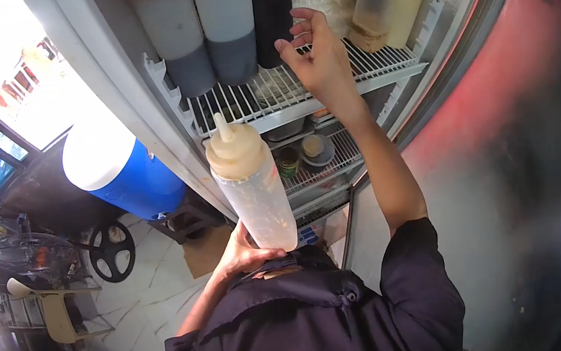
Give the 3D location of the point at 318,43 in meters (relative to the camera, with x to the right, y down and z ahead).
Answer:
(0.046, -0.145, 0.222)

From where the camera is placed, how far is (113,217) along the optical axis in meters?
1.506

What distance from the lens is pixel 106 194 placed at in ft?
1.892

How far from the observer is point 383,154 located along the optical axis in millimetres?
265

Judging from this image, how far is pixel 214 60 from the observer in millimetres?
323

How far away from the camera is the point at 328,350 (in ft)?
0.552

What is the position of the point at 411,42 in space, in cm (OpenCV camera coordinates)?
(31.7, -30.1, 40.1)

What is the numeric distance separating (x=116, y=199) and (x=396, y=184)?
31.28 inches

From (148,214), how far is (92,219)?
1.079m

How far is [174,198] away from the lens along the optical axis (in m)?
0.941

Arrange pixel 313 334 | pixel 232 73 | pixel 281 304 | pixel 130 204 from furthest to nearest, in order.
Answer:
pixel 130 204 → pixel 232 73 → pixel 281 304 → pixel 313 334

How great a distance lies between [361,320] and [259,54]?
0.417m

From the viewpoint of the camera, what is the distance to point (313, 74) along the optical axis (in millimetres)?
235

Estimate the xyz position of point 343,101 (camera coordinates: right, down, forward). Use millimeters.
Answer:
(73, -82, 240)

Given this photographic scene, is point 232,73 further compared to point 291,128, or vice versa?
point 291,128

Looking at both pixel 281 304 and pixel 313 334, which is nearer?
pixel 313 334

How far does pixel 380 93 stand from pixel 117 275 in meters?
2.044

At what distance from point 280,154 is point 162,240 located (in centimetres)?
117.3

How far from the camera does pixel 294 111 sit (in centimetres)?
34.2

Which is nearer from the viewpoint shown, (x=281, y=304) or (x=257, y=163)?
(x=257, y=163)

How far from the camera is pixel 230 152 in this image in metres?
0.200

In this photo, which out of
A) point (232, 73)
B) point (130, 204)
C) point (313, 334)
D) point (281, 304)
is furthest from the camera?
point (130, 204)

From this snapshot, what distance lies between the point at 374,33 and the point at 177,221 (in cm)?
150.1
